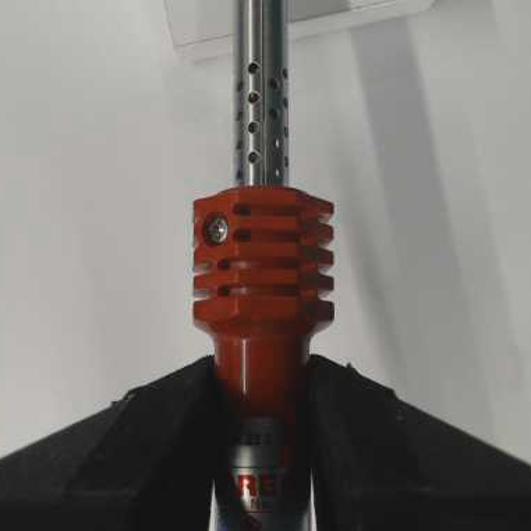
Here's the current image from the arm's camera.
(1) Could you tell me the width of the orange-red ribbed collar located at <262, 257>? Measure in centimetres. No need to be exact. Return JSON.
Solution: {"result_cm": 2}
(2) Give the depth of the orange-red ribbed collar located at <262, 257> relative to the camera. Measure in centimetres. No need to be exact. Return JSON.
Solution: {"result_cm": 14}
